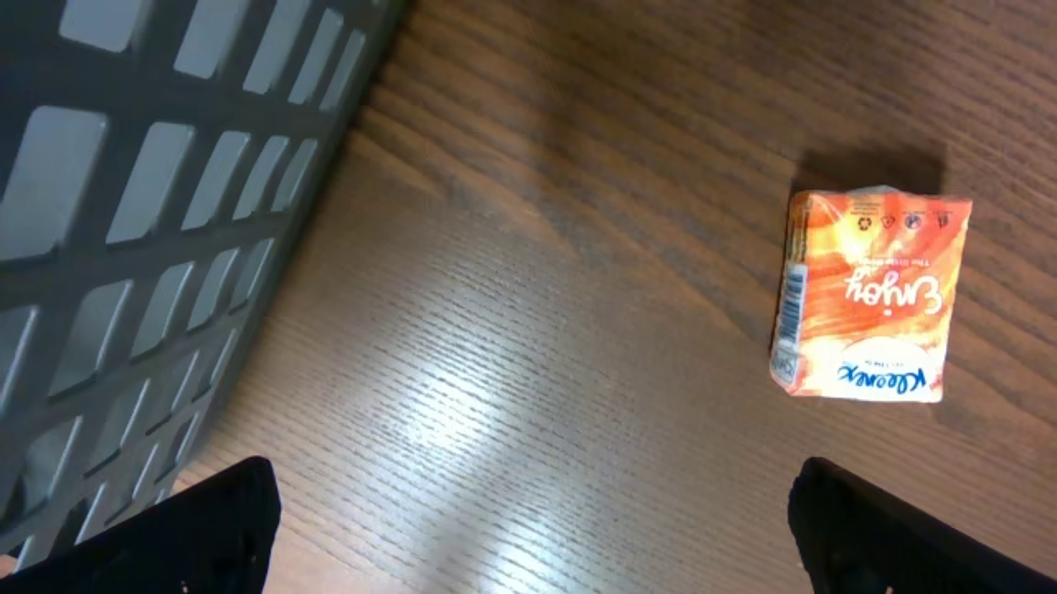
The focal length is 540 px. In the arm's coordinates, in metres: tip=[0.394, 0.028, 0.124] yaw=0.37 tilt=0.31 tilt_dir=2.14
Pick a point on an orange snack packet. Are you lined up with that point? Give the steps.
Orange snack packet: at (876, 241)
Spot straight below the gripper: (549, 330)
Error right in the picture ≈ 0.113 m
Error up in the picture ≈ 0.040 m
Picture right, in the arm's axes = (cos(yaw), sin(yaw)) = (cos(0.37), sin(0.37)) = (0.932, 0.362)
Picture up, in the arm's axes = (-sin(yaw), cos(yaw)) = (-0.362, 0.932)
Move = error right * picture right + error up * picture up = 0.113 * (0.932, 0.362) + 0.040 * (-0.362, 0.932) = (0.091, 0.078) m
Goal = tip + move = (0.394, 0.028) + (0.091, 0.078) = (0.485, 0.106) m
Length of the move = sqrt(0.091^2 + 0.078^2) = 0.120 m
Lined up (within 0.02 m)? 0.120 >= 0.02, so no
